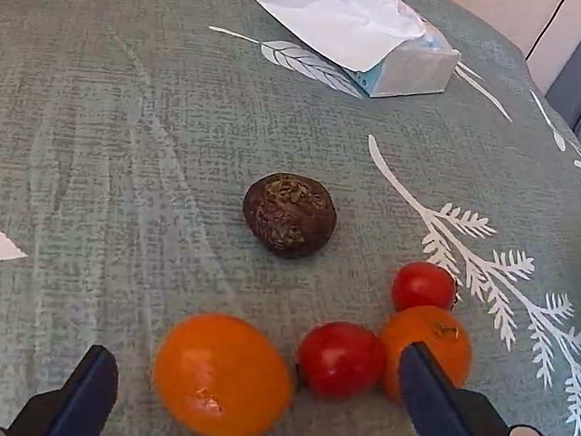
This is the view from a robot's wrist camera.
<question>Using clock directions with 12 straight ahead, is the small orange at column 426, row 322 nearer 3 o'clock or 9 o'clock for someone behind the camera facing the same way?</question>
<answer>3 o'clock</answer>
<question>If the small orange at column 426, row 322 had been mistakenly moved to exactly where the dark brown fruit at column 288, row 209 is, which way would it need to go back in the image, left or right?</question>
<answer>right</answer>
